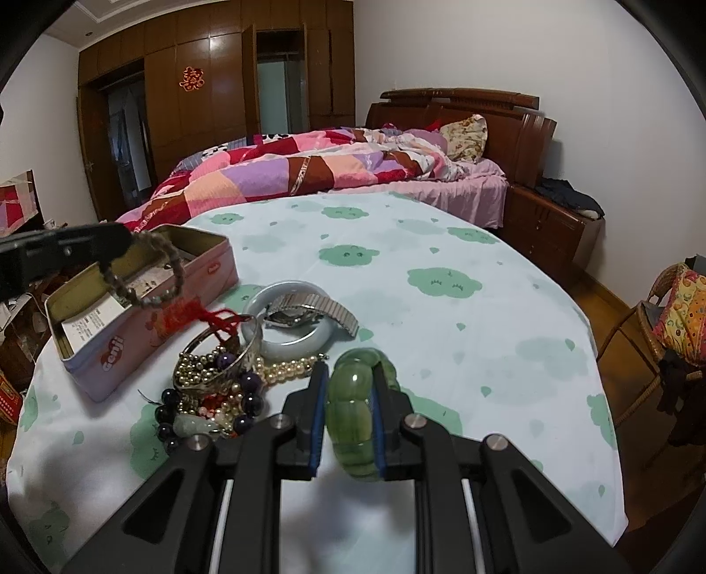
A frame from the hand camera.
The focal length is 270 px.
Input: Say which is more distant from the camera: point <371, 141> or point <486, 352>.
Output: point <371, 141>
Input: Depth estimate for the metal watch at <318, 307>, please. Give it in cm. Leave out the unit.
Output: 19.6
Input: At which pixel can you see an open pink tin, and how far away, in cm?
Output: <155, 327>, 18.3cm
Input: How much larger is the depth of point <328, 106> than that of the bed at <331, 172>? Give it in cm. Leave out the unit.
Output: 181.4
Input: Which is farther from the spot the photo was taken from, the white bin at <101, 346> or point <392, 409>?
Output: white bin not found
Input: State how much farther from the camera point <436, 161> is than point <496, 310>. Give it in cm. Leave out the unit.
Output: 93.9
